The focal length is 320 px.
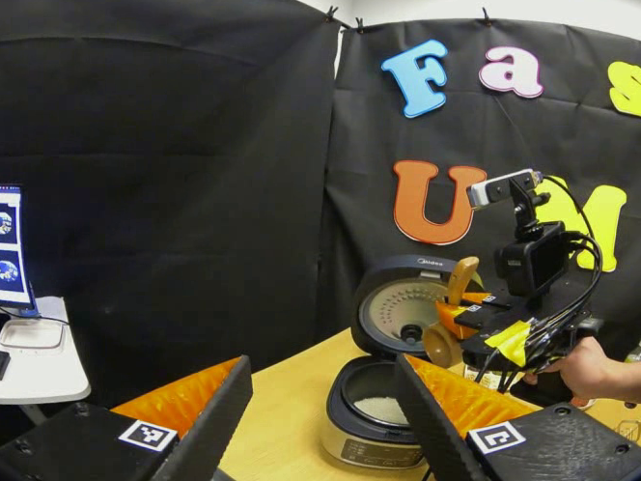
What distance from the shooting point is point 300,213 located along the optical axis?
108.1cm

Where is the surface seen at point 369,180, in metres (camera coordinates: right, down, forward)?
(0.172, -0.242, 1.063)

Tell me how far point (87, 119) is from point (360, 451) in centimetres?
98.1

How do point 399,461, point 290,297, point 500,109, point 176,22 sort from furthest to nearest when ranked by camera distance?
1. point 290,297
2. point 500,109
3. point 176,22
4. point 399,461

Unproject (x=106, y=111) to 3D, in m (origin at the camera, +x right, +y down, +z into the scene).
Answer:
(-0.568, -0.375, 0.600)

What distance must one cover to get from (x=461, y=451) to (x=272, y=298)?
3.403 ft

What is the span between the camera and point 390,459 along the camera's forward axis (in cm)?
32.9

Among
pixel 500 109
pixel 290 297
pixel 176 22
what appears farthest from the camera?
pixel 290 297

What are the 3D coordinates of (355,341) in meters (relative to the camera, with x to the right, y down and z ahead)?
(0.062, 0.207, 0.528)

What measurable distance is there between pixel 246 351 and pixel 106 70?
1116 mm

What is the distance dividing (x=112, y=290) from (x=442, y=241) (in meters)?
1.013

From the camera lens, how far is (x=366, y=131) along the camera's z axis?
1058 mm

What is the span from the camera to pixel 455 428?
3.03 inches

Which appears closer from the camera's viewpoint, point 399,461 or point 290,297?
point 399,461

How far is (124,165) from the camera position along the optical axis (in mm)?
679

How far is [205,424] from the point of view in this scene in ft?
0.274

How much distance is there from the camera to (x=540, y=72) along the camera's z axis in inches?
26.19

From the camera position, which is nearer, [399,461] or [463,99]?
[399,461]

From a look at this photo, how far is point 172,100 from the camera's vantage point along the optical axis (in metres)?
0.713

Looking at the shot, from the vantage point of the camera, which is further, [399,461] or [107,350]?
[107,350]

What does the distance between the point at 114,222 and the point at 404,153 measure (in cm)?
94.2

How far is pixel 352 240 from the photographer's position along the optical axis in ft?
3.629

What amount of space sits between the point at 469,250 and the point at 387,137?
531mm
